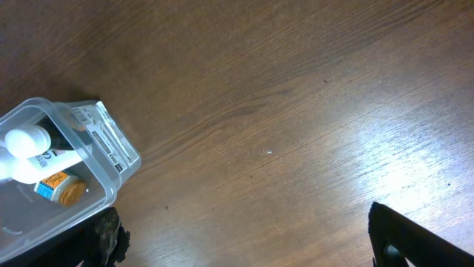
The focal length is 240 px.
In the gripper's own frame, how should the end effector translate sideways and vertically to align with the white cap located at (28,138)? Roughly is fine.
20 cm left / 3 cm down
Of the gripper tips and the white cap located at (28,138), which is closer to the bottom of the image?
the gripper tips
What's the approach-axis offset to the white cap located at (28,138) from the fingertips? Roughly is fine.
13 cm
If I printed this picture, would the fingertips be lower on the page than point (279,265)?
no
